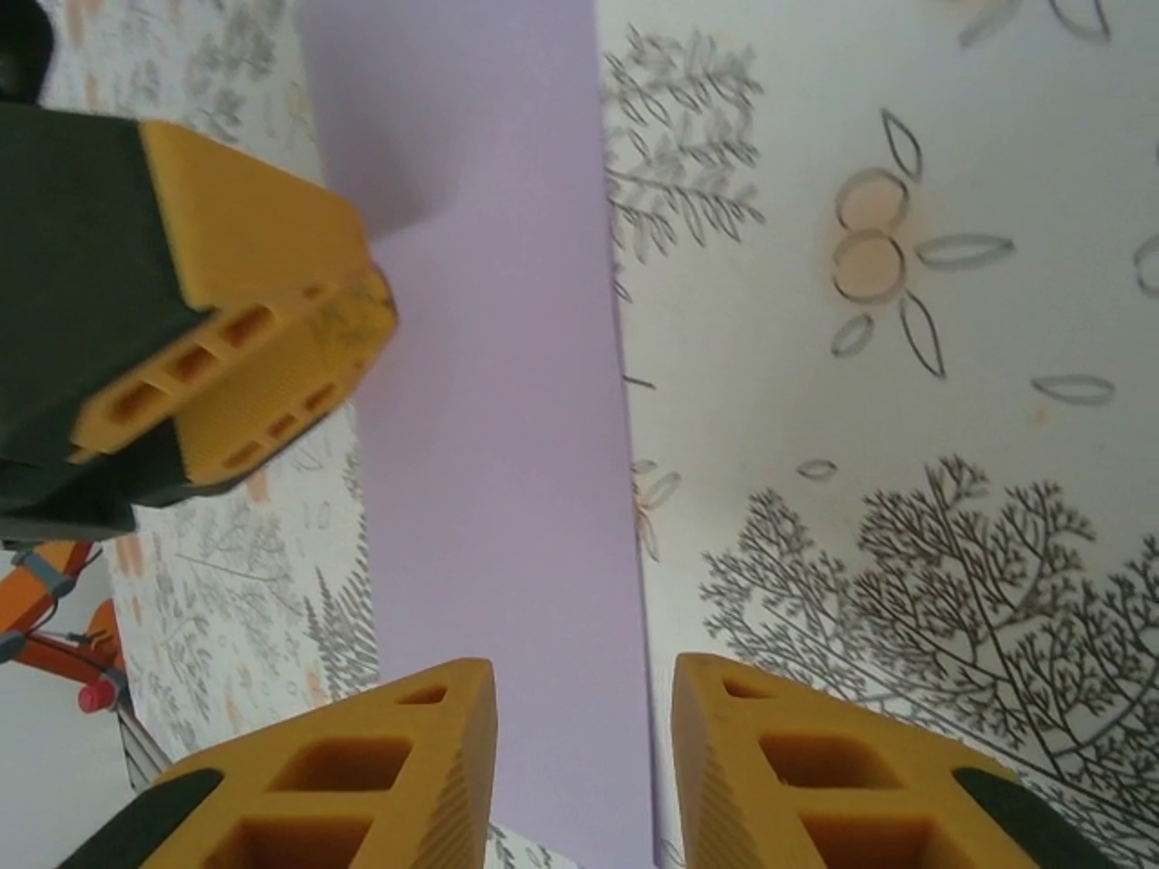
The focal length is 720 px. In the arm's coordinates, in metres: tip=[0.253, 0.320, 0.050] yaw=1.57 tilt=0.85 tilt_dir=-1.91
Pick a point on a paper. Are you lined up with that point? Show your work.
Paper: at (457, 107)
Where the gripper would land if lowered vertically: (739, 612)
Gap right in the picture ≈ -0.071 m
Gap up in the picture ≈ 0.088 m
Picture right, in the arm's axes = (cos(yaw), sin(yaw)) = (cos(1.57), sin(1.57)) = (0.001, 1.000)
Picture up, in the arm's axes = (-sin(yaw), cos(yaw)) = (-1.000, 0.001)
Move = gap right × picture right + gap up × picture up = -0.071 × (0.001, 1.000) + 0.088 × (-1.000, 0.001) = (-0.088, -0.071) m
New position = tip + move = (0.253, 0.320) + (-0.088, -0.071) = (0.165, 0.249) m
Length of the move = √((-0.088)² + (-0.071)²) = 0.113 m
Lined up (within 0.02 m)? 0.113 ≥ 0.02, so no
